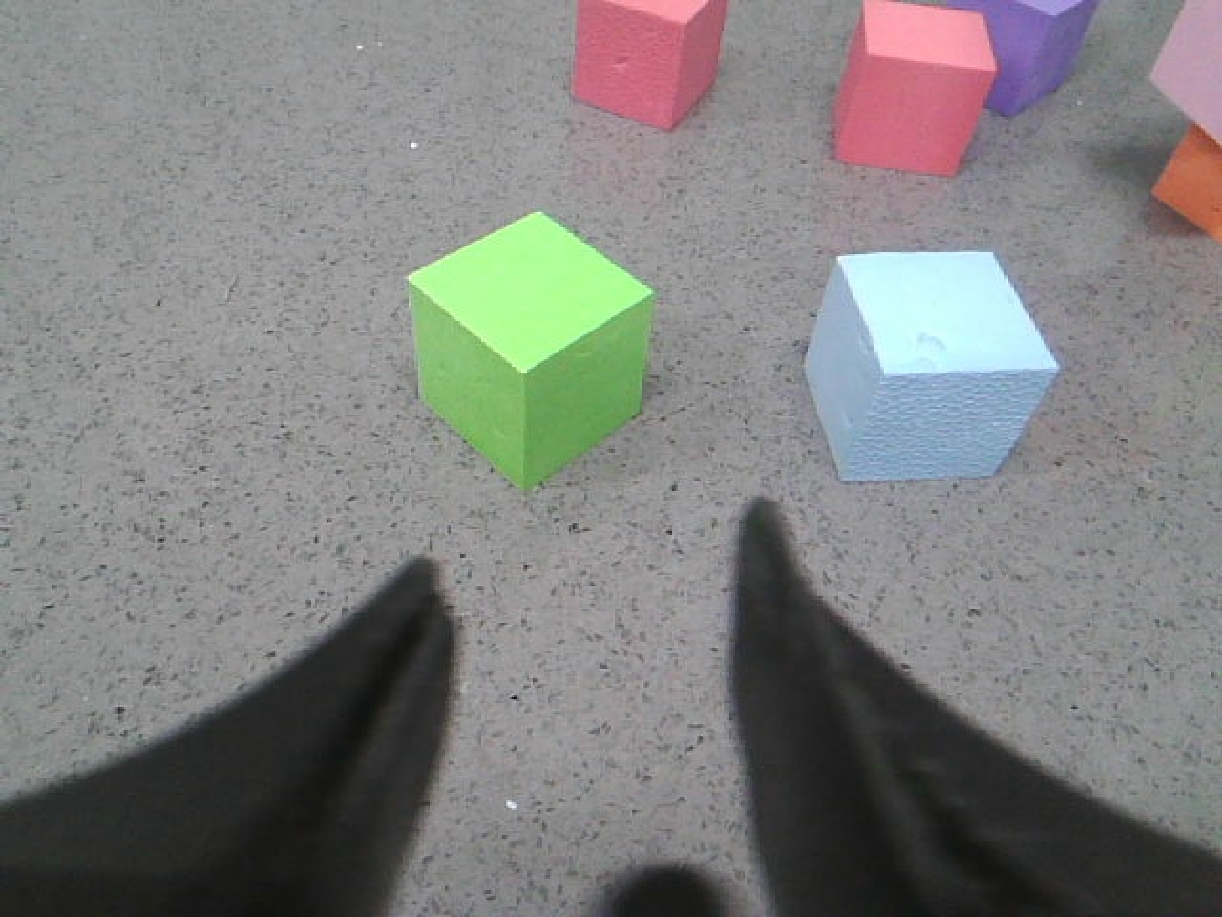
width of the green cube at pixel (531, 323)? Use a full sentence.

The green cube at pixel (531, 323) is approximately 8.9 cm in width.

